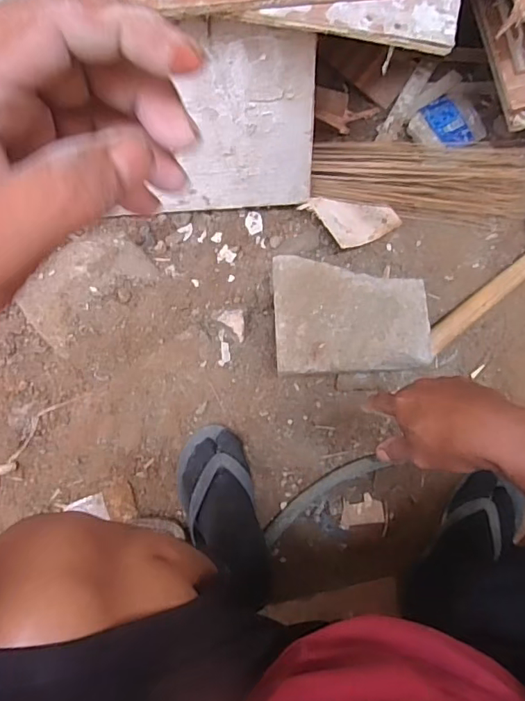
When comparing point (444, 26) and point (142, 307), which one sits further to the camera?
point (142, 307)

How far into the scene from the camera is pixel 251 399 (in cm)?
76.9

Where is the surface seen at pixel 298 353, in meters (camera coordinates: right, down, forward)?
(0.049, 0.002, 0.668)

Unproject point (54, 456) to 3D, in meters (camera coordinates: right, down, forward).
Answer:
(-0.318, 0.161, 0.763)

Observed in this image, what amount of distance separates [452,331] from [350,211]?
0.246 m

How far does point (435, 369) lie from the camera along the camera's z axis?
0.780 meters

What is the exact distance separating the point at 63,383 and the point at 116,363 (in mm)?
92

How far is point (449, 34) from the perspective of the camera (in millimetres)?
474

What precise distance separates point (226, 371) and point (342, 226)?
0.949 feet

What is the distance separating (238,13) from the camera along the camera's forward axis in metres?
0.479

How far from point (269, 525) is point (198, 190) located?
0.523 metres

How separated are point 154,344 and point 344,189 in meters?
0.388

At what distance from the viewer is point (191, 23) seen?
50.6cm

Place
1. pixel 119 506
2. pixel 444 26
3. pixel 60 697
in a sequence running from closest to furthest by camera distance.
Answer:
pixel 444 26 < pixel 60 697 < pixel 119 506

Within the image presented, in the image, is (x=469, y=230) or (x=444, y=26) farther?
(x=469, y=230)

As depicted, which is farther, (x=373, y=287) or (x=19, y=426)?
(x=19, y=426)

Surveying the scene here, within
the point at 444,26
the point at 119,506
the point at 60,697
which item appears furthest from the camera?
the point at 119,506

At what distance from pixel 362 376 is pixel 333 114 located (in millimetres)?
442

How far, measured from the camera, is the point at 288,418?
2.532 feet

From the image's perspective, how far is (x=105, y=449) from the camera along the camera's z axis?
29.95 inches

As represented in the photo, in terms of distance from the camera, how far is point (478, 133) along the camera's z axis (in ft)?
2.663

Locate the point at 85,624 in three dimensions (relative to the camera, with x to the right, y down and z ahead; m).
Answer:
(-0.101, 0.156, 0.290)

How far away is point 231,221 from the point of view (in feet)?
2.642
